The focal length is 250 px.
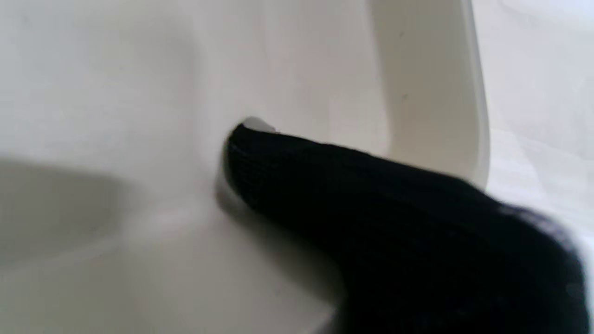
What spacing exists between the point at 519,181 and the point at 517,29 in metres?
0.164

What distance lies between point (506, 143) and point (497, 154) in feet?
0.047

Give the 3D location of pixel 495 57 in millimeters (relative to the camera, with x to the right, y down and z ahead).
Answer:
(192, -105, 235)

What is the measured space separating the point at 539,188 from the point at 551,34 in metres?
0.178

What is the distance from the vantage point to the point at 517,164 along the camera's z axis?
203 millimetres

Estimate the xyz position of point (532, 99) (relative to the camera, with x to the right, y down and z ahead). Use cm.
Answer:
(21.9, -6.3, 22.6)

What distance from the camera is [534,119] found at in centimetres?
21.9

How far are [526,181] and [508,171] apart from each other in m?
0.017

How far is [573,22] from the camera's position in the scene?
265 mm

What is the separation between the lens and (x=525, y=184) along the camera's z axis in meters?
0.199

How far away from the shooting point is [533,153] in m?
0.208

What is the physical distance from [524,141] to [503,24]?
5.03 inches

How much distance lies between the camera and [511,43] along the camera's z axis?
0.796 feet

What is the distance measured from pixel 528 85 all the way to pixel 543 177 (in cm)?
8.9

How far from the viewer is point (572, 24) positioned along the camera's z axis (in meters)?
0.264

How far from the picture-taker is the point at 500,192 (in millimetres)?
195

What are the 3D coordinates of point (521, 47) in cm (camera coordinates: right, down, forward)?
(22.6, -11.9, 24.4)

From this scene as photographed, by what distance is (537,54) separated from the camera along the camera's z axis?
9.56 inches
